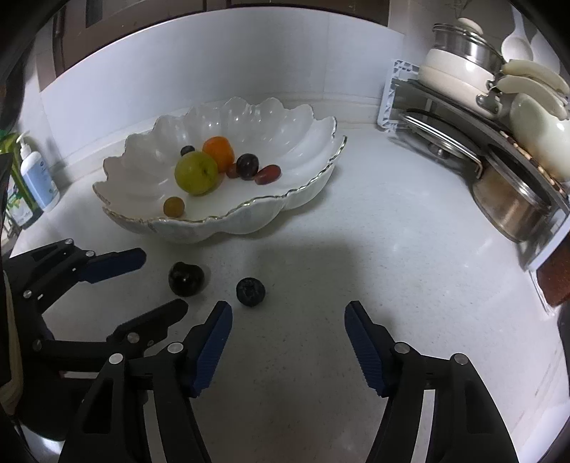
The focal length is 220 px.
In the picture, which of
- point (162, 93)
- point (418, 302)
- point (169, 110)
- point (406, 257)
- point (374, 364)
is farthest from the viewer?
point (169, 110)

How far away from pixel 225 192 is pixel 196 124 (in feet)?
0.522

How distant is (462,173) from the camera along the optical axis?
322 mm

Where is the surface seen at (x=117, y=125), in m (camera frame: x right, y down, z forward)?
(-0.330, -0.231, 0.278)

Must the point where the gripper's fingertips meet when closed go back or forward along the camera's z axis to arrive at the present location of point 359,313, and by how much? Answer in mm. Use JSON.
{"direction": "back", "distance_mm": 30}

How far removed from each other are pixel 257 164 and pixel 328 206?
0.092 m

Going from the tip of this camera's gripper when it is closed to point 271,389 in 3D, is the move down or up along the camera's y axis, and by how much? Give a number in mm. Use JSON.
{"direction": "down", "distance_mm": 60}

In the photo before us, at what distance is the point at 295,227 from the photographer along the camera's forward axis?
21.3 cm

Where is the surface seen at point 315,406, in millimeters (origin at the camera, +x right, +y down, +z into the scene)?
(18, 107, 115)

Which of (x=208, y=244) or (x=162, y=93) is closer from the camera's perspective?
(x=208, y=244)

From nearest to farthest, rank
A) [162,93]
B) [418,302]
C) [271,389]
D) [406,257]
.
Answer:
[271,389], [418,302], [406,257], [162,93]

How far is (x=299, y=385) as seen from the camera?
0.126 m

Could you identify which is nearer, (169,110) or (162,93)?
(162,93)

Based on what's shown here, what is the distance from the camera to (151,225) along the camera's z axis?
0.405 ft

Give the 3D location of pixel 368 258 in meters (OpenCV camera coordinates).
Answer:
(0.073, 0.013, 0.191)

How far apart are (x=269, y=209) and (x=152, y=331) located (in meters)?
0.107

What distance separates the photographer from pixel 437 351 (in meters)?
0.134

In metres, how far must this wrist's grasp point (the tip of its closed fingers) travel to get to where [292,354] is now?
0.041

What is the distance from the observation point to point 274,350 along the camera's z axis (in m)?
0.141

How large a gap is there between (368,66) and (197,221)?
46.0 cm

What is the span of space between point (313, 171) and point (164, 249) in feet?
0.562

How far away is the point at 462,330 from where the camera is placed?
0.142 metres

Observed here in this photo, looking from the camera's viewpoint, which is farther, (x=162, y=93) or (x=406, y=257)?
(x=162, y=93)

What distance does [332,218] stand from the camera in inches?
8.72

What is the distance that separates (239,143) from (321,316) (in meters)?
0.268

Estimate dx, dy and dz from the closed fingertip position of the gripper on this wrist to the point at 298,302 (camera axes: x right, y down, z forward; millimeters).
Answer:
(7, 8, 35)

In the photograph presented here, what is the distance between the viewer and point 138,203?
0.662 ft
